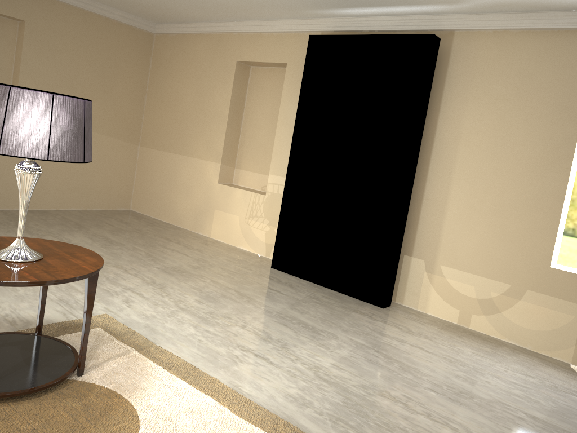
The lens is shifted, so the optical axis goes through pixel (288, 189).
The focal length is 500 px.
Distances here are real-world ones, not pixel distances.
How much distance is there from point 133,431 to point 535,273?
2876mm

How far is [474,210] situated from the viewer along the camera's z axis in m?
3.79

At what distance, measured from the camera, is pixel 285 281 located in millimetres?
4265

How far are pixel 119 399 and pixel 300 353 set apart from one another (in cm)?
109

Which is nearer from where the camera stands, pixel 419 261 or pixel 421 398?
pixel 421 398

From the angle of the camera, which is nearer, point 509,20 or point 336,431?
point 336,431

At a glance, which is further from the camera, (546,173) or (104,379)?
(546,173)

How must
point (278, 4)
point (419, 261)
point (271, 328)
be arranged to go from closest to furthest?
point (271, 328) → point (419, 261) → point (278, 4)

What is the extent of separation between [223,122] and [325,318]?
2738mm

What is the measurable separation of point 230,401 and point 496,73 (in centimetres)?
298

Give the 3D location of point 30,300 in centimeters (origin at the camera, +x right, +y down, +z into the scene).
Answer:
(-151, 65, 292)

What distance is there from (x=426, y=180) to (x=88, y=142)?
2781 mm

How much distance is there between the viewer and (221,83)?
18.0 feet

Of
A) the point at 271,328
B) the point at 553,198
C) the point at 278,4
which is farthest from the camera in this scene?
the point at 278,4

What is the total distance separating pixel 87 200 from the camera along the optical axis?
5927mm

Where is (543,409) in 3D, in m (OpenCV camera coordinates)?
(1.34, 1.15, 2.62)

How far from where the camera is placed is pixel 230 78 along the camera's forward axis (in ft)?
17.7

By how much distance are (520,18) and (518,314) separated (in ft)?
6.98

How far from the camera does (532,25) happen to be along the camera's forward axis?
3545mm

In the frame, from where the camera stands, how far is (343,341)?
10.1 ft

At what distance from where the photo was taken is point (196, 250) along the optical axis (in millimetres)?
4821

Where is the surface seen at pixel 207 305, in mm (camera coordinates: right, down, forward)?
(-542, 774, 3344)

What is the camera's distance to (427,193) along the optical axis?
158 inches
